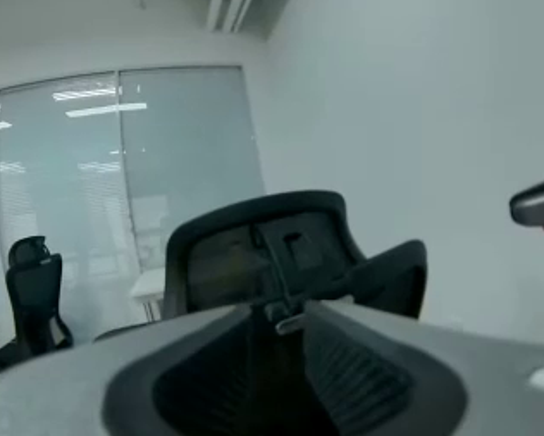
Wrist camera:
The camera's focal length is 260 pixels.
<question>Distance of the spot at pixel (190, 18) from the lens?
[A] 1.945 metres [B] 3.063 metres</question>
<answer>A</answer>
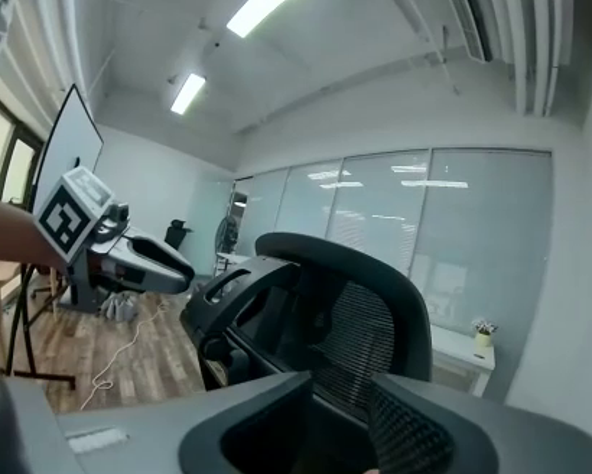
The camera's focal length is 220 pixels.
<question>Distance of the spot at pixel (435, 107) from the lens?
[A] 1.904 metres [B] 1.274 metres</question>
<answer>A</answer>
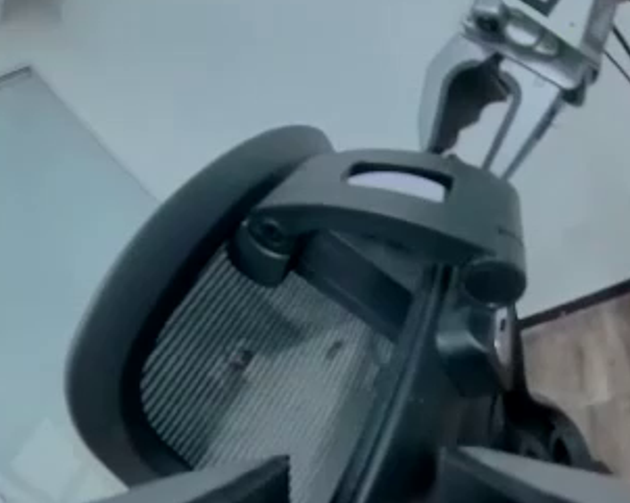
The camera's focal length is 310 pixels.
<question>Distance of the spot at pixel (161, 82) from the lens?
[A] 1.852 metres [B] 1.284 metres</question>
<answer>B</answer>
